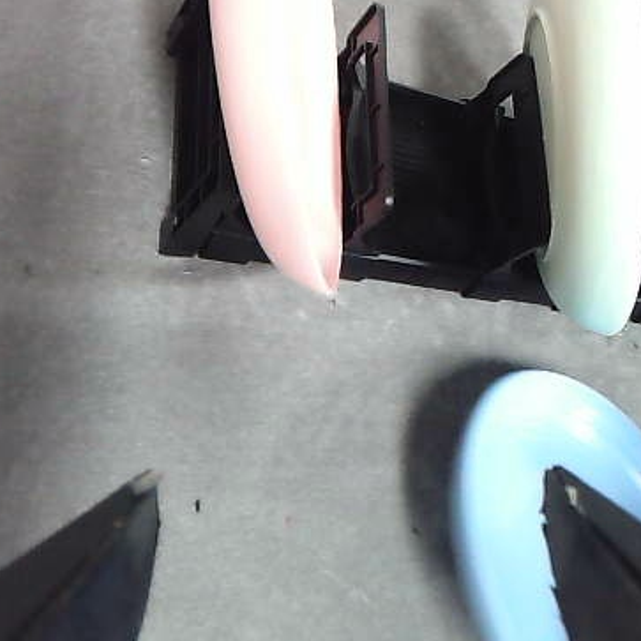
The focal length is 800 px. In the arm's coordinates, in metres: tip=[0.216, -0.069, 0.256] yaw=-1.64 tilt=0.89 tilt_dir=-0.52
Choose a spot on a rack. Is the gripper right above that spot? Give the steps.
Rack: at (428, 179)
Where the gripper would land: (74, 597)
Offset right in the image ≈ 0.161 m
Offset up in the image ≈ 0.225 m
Image right, in the arm's axes = (cos(yaw), sin(yaw)) = (cos(-1.64), sin(-1.64)) = (-0.069, -0.998)
Image up, in the arm's axes = (-sin(yaw), cos(yaw)) = (0.998, -0.069)
Move = offset right × image right + offset up × image up = 0.161 × (-0.069, -0.998) + 0.225 × (0.998, -0.069) = (0.213, -0.176) m
New position = tip + move = (0.216, -0.069) + (0.213, -0.176) = (0.429, -0.245) m
Distance to move = √(0.213² + (-0.176)²) = 0.276 m
Lined up (within 0.02 m)? 0.276 ≥ 0.02, so no
